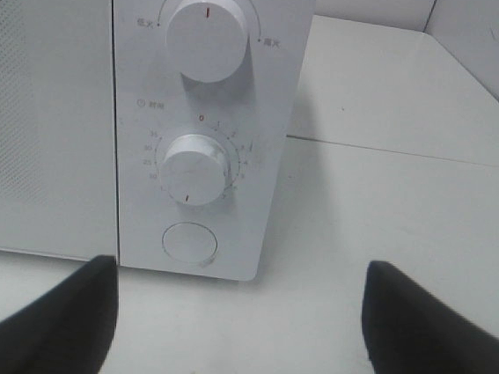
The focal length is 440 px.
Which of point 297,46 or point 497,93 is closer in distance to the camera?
point 297,46

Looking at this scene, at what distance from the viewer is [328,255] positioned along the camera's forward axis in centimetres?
35.5

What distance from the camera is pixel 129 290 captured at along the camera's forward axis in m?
0.299

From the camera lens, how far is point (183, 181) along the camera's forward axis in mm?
237

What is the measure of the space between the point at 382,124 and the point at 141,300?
0.401m

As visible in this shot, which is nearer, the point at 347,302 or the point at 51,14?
the point at 51,14

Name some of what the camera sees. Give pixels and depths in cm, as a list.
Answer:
- round door button (190, 242): 28.1 cm

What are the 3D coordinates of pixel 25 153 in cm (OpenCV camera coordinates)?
(-12.8, -1.9, 25.2)

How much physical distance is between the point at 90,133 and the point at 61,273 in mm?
113

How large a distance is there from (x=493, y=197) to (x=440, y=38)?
0.595 meters

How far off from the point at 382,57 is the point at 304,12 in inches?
26.34

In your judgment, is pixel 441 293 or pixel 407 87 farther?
pixel 407 87

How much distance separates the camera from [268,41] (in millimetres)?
209

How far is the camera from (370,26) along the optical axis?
3.233 ft

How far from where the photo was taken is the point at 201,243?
28.1cm

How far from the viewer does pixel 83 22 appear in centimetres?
20.9

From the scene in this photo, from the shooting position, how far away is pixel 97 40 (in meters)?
0.213

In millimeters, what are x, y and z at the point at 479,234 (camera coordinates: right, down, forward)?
(211, 43, 409)
